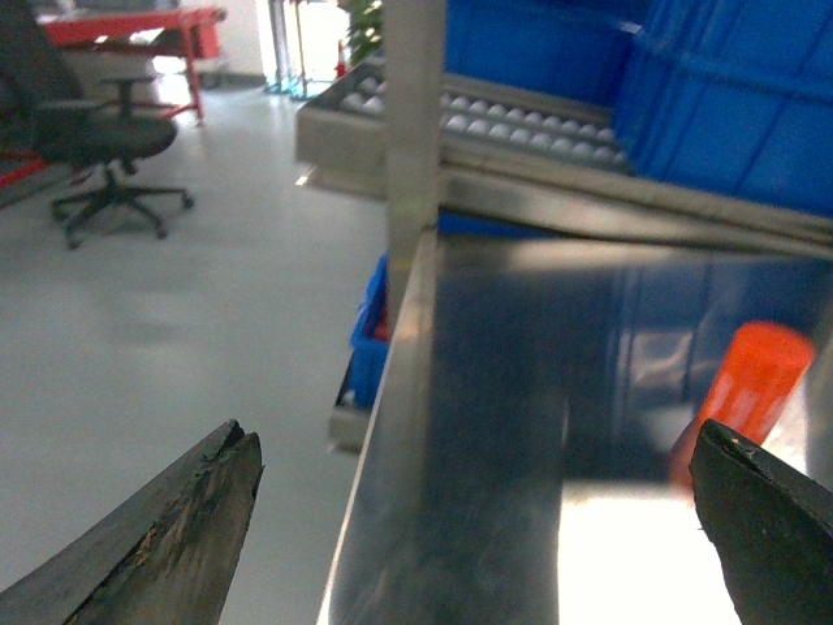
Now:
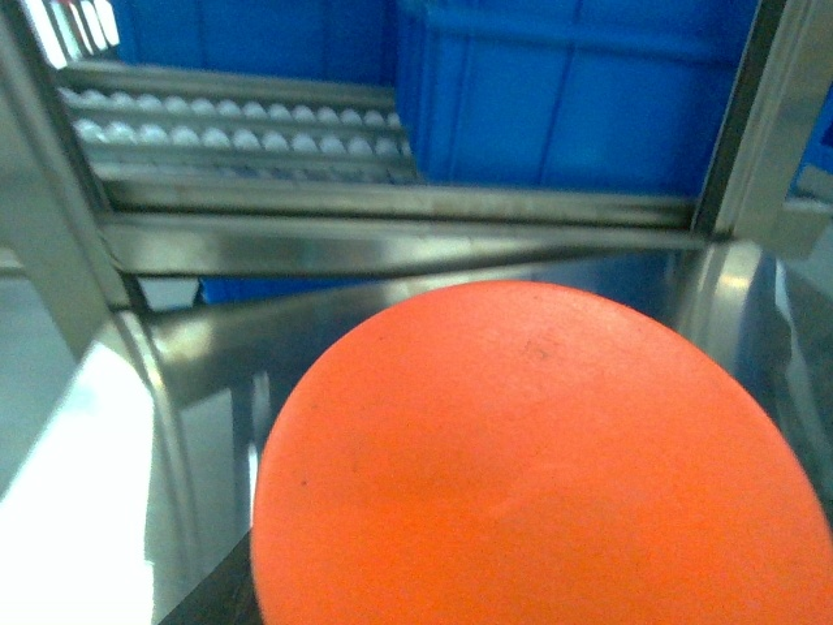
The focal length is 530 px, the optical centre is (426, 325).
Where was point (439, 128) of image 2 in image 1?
[666, 142]
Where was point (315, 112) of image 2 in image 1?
[544, 119]
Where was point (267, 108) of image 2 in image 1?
[507, 111]
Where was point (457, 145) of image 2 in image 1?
[676, 157]
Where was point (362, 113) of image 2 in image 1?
[582, 125]
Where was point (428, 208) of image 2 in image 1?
[649, 198]
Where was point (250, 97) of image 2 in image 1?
[494, 100]
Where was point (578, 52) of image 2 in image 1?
[792, 100]
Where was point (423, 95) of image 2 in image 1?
[659, 117]
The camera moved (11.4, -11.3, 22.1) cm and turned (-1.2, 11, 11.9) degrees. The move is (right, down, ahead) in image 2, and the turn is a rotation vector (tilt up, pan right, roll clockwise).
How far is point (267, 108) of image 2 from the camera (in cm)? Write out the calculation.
Same point in image 1: (507, 111)
Lens distortion: small
Without the rotation = (507, 111) rotated by (1.2, -11, -11.9) degrees = (358, 97)
Shift in x = 358 - 267 = 91 px
Pixels from centre = 358 - 426 = -68 px
Depth = (focal length · move right - pixels from centre · move ahead) / shift = (530 · 11.4 - (-68) · 22.1) / 91 = (6042 - (-1502.8)) / 91 = 7544.8 / 91 = 82.9 cm
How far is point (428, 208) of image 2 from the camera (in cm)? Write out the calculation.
Same point in image 1: (649, 198)
Lens distortion: small
Without the rotation = (649, 198) rotated by (1.2, -11, -11.9) degrees = (509, 162)
Shift in x = 509 - 428 = 81 px
Pixels from centre = 509 - 426 = 83 px
Depth = (focal length · move right - pixels from centre · move ahead) / shift = (530 · 11.4 - 83 · 22.1) / 81 = (6042 - 1834.3) / 81 = 4207.7 / 81 = 51.9 cm
